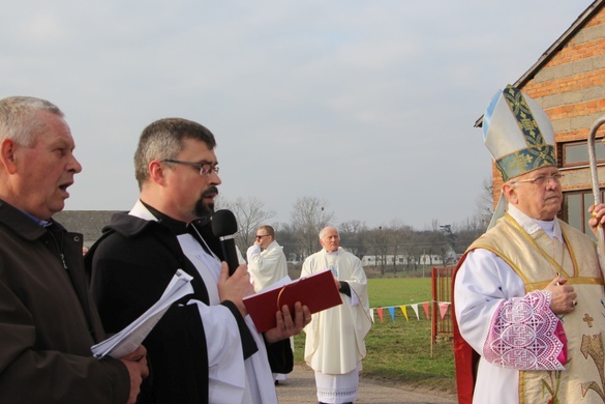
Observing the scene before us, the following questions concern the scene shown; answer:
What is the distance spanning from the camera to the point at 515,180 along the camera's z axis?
430 centimetres

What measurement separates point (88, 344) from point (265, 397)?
0.98 metres

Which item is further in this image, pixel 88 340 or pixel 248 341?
pixel 248 341

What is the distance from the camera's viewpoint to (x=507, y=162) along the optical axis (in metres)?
4.37

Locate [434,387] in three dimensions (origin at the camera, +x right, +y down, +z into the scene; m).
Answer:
(1.80, 2.52, 10.55)

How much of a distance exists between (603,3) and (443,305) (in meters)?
6.05

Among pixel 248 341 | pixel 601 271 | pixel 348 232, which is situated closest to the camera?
pixel 248 341

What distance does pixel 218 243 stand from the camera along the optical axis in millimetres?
3499

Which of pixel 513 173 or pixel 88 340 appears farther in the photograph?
pixel 513 173

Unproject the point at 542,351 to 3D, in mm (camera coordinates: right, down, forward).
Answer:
(1167, 727, 3787)

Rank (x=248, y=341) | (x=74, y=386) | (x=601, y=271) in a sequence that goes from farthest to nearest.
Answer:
(x=601, y=271)
(x=248, y=341)
(x=74, y=386)

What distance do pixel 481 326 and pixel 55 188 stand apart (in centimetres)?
226

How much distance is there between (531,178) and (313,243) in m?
59.8

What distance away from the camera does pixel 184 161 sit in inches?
127

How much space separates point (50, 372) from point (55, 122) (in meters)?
0.85

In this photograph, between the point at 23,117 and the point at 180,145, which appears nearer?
the point at 23,117

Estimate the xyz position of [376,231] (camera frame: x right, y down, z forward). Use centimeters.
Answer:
(735, 291, 7663)

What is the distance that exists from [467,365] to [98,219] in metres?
66.5

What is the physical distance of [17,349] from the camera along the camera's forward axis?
6.81ft

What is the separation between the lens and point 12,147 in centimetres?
245

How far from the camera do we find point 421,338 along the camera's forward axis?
16582 mm

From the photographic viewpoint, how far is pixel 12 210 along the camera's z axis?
2407mm

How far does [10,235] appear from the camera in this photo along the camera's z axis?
2376 mm
